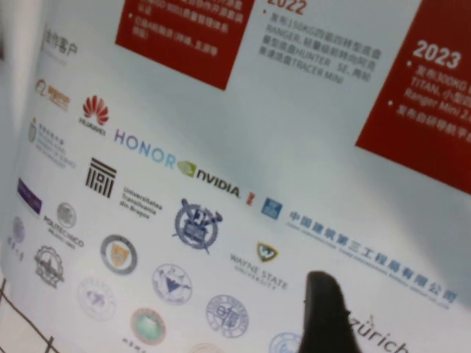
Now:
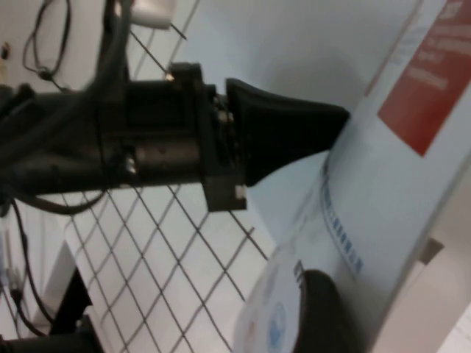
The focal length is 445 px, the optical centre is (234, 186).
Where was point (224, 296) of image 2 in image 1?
out of view
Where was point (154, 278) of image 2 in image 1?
out of view
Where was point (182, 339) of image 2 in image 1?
out of view
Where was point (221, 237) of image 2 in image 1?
out of view
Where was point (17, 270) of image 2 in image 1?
out of view
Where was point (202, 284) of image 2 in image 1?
out of view
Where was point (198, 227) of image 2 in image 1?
out of view
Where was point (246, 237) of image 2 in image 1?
out of view
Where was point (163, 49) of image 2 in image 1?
out of view
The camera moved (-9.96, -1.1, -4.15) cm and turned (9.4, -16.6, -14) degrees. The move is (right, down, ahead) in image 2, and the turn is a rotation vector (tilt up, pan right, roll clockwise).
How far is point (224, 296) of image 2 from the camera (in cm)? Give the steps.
Match in image 1: out of view, so can't triangulate
Depth by eye ≈ 34.1 cm
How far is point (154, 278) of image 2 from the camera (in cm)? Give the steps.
Match in image 1: out of view, so can't triangulate
Depth by eye ≈ 40.2 cm
